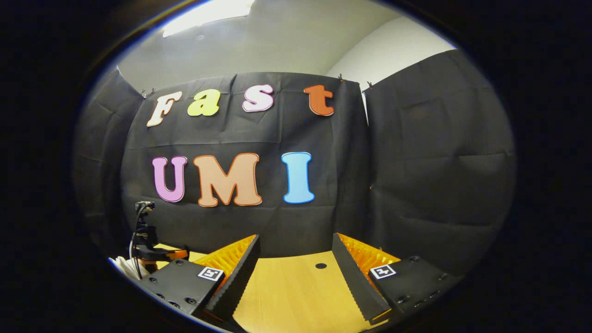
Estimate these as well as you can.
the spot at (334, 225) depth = 84.3 cm
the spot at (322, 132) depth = 84.2 cm
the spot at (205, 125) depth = 70.5 cm
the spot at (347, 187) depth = 86.6 cm
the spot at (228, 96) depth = 72.7 cm
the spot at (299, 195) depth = 79.1 cm
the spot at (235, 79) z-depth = 73.8 cm
